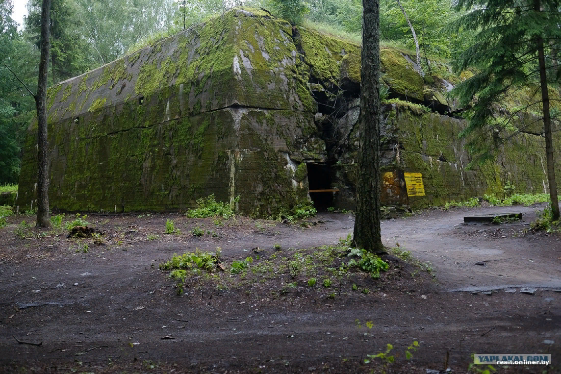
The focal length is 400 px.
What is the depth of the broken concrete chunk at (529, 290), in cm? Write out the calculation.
Edge pixels: (520, 289), (535, 291)
Actual span ≈ 20.2 cm
Span in the image = sqrt((535 - 520)^2 + (291 - 289)^2) = 15 px
Depth = focal length * actual span / span in the image = 400 * 20.2 / 15 = 538.7 cm
